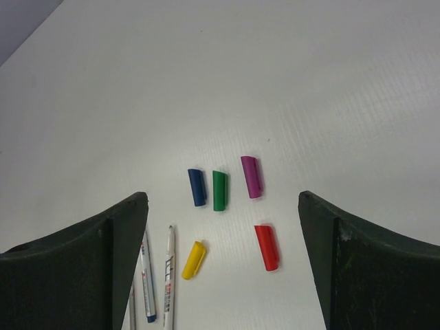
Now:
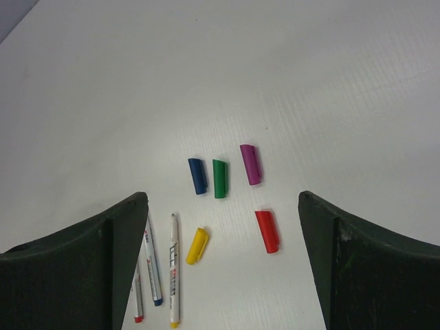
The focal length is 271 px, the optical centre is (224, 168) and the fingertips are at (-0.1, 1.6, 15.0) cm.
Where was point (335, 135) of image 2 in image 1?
[340, 148]
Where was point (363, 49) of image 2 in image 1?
[369, 62]
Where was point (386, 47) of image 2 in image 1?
[393, 59]
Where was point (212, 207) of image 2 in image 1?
[211, 220]
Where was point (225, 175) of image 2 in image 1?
[225, 187]
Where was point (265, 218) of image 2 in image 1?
[265, 233]
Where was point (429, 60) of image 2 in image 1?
[438, 73]
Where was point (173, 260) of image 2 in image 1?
[169, 275]
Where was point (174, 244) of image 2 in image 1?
[170, 257]
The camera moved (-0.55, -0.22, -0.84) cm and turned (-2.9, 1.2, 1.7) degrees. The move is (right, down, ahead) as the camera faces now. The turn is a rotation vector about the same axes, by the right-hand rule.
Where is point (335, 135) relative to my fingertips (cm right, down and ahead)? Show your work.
In image 1: (340, 148)
Lens distortion: small
Corrected for the turn = (340, 148) rotated by (2.9, -1.2, -1.7) degrees = (333, 131)
Shift in y = 131 − 135 = -4 px, too small to triangulate
Depth by eye ≈ 23.7 cm
Right of the camera = (x − centre x) × depth ÷ focal length = (335 − 224) × 23.7 ÷ 271 = 9.7 cm
Down from the camera = (y − centre y) × depth ÷ focal length = (135 − 168) × 23.7 ÷ 271 = -2.9 cm
From the fingertips = (right, down, depth) − fingertips = (9.7, -2.9, 23.7) − (-0.1, 1.6, 15.0) = (9.8, -4.5, 8.7) cm
Would closing now pinch that exact spot? no
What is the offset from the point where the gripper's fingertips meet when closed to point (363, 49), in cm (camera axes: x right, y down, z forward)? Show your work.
In image 1: (369, 62)
Lens distortion: small
Corrected for the turn = (369, 62) rotated by (2.9, -1.2, -1.7) degrees = (361, 43)
Shift in y = 43 − 49 = -6 px, too small to triangulate
Depth by eye ≈ 22.8 cm
Right of the camera ≈ 11.9 cm
Down from the camera ≈ -10.1 cm
From the fingertips = (right, down, depth) − fingertips = (11.9, -10.1, 22.8) − (-0.1, 1.6, 15.0) = (12.0, -11.7, 7.8) cm
Would closing now pinch that exact spot? no
